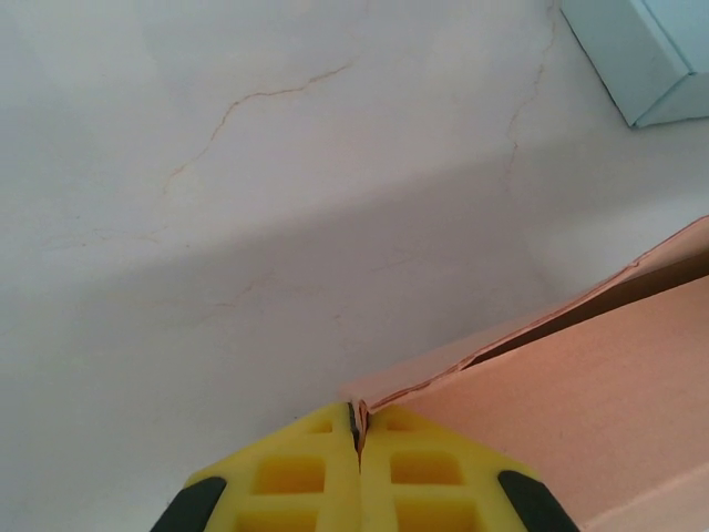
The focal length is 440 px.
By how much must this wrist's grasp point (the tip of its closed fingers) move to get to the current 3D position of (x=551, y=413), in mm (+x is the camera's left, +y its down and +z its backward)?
(-47, 2, -13)

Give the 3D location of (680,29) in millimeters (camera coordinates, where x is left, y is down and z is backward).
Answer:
(-178, -129, -236)

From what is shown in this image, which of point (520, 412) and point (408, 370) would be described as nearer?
point (520, 412)

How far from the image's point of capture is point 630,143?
0.855 feet

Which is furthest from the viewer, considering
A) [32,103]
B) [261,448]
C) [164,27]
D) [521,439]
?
[164,27]

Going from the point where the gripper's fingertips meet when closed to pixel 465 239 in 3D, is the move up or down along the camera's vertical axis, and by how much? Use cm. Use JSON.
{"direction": "up", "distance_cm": 4.8}

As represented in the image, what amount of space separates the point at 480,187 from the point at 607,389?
146mm

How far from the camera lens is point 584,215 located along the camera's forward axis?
238 millimetres

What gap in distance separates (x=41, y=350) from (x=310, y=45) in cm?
20.9

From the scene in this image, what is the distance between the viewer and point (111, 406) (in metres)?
0.18

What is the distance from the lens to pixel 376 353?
0.20m

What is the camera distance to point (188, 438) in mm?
176

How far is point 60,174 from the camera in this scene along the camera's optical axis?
20.8 centimetres

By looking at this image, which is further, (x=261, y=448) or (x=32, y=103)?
(x=32, y=103)

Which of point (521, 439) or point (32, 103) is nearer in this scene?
point (521, 439)

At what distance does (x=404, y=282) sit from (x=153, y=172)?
0.444 ft

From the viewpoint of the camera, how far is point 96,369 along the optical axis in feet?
0.59

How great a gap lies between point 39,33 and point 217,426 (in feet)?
0.75

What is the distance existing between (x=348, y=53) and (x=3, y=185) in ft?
0.63

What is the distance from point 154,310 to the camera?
192mm

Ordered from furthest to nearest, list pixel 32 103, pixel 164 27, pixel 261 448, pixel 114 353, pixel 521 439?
pixel 164 27, pixel 32 103, pixel 114 353, pixel 521 439, pixel 261 448

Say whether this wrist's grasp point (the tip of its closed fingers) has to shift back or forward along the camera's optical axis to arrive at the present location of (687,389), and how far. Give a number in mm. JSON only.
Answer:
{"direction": "forward", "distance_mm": 20}

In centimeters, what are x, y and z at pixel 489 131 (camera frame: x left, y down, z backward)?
(-7.7, -7.7, -25.0)

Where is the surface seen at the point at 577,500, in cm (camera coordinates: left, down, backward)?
(-5.3, 5.6, -10.3)

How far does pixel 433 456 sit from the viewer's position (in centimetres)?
7.1

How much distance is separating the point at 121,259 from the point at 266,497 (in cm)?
17.2

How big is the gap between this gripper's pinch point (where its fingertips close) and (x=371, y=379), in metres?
0.10
